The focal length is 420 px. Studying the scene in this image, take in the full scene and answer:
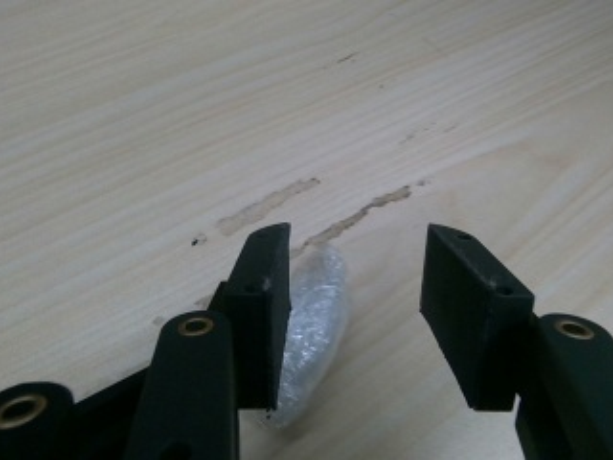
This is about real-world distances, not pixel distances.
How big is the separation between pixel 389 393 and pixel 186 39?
0.638ft

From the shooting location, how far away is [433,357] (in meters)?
0.134

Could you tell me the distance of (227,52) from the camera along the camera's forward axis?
0.210m

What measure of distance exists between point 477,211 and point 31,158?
7.32 inches

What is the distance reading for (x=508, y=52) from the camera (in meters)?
0.208

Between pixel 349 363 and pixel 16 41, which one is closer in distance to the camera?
pixel 349 363

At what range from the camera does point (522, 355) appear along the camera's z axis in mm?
72

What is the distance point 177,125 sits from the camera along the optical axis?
185mm

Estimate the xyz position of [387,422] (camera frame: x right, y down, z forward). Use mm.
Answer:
(25, 58, 125)

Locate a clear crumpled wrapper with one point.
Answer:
[313,332]

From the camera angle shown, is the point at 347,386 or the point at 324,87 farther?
the point at 324,87

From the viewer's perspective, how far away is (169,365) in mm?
62

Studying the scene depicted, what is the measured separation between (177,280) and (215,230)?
23mm

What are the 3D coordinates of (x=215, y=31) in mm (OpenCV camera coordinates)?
(-48, -104, 219)

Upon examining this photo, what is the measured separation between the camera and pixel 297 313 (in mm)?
121

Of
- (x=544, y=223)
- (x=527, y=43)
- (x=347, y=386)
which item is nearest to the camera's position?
(x=347, y=386)

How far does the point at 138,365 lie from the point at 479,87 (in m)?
0.187

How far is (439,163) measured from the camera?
6.81 inches
